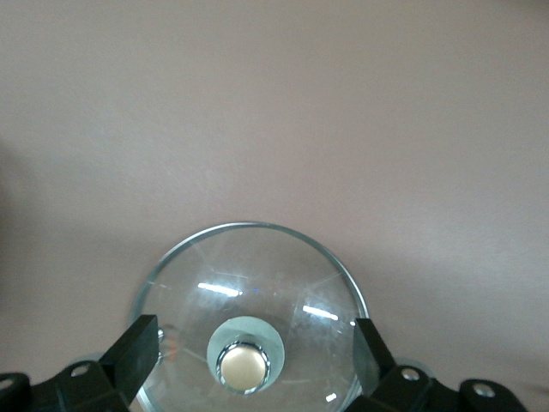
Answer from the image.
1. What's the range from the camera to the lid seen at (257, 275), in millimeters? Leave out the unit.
335
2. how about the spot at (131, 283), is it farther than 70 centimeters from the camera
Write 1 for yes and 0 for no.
0
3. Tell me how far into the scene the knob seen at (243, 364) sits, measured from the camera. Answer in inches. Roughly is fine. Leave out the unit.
11
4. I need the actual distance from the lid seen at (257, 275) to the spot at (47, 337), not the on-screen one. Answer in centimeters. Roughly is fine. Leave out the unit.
22
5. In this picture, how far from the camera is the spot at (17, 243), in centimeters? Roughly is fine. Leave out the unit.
33
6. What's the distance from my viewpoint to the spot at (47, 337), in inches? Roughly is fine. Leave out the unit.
13
